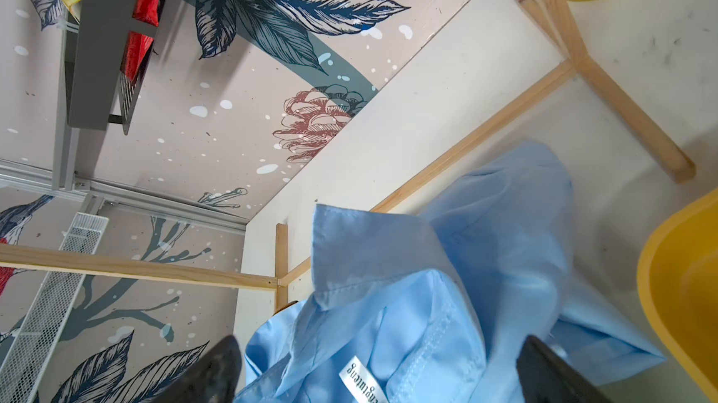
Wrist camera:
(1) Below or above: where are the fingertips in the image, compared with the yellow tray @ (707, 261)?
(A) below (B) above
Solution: A
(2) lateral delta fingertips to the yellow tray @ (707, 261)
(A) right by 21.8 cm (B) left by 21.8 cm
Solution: A
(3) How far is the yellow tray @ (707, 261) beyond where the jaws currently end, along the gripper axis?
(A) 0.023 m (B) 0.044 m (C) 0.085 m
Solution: C
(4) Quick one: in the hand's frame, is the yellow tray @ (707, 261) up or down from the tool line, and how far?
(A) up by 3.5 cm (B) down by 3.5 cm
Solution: B
